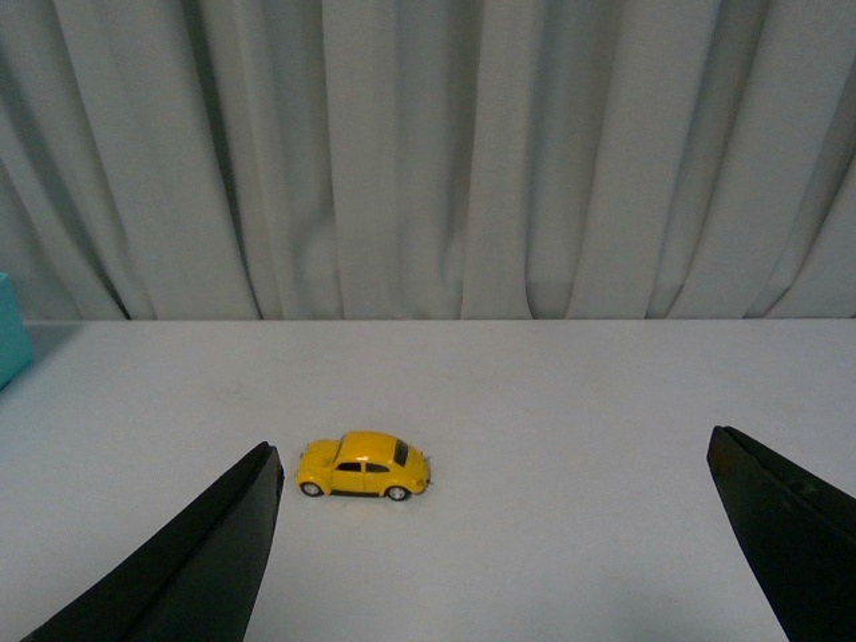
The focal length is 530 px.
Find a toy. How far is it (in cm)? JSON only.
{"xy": [372, 464], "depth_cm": 38.9}
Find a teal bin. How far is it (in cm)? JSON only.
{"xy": [16, 353], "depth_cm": 56.3}
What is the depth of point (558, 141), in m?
0.543
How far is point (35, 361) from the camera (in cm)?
59.8
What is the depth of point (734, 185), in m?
0.540
